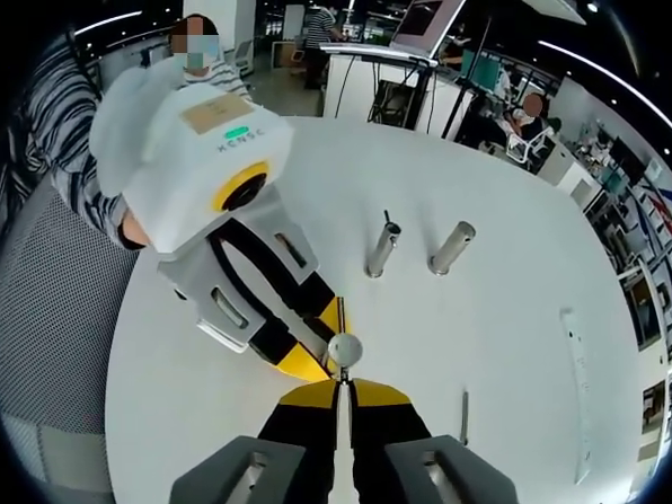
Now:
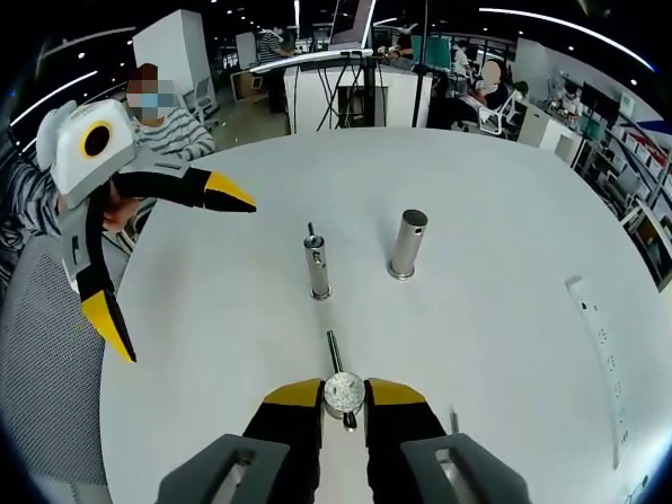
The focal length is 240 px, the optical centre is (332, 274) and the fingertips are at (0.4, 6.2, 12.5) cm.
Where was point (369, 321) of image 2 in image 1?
[408, 305]
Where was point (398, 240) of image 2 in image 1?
[446, 243]
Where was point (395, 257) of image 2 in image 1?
[437, 256]
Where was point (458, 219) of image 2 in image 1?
[487, 237]
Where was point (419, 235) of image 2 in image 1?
[466, 243]
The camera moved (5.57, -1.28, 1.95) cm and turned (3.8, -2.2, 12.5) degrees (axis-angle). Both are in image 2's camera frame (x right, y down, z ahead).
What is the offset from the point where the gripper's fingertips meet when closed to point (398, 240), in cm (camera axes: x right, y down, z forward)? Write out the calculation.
Same point in image 1: (446, 243)
Lens distortion: too large to triangulate
Depth ≈ 18.9 cm
Right of the camera ≈ 5.4 cm
Down from the camera ≈ -2.8 cm
Offset = (right, down, depth) − fingertips = (5.4, -2.8, 18.9) − (0.4, 6.2, 12.5) = (5.0, -9.0, 6.4) cm
Is that point where the fingertips would close? no
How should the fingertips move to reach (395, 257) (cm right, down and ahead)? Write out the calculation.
Same point in image 1: (437, 256)
Lens distortion: too large to triangulate
Depth ≈ 20.4 cm
Right of the camera ≈ 5.5 cm
Down from the camera ≈ -1.5 cm
Offset = (right, down, depth) − fingertips = (5.5, -1.5, 20.4) − (0.4, 6.2, 12.5) = (5.1, -7.7, 7.9) cm
Is that point where the fingertips would close? no
